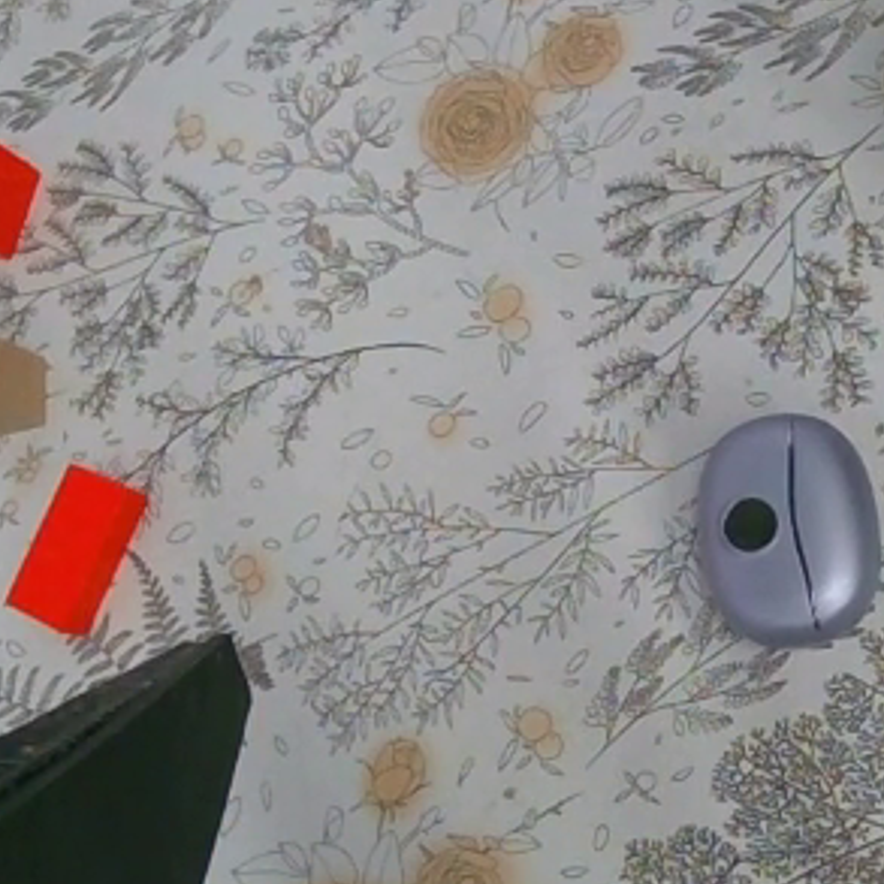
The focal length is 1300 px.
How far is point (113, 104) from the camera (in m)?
0.47
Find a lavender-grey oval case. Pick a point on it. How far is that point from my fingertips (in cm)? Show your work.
Where the fingertips would meet: pixel (614, 672), depth ~ 14.9 cm
Lavender-grey oval case: pixel (791, 556), depth ~ 34.0 cm
Forward = object depth - fingertip depth = 34.0 - 14.9 = 19.1 cm
Right of the fingertips ~ 4.4 cm
Down from the fingertips ~ -0.6 cm
Straight-line distance = sqrt(forward**2 + right**2 + down**2) = sqrt(19.1**2 + 4.4**2 + (-0.6)**2) = 19.6 cm
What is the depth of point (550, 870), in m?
0.36
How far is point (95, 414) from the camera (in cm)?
43.8
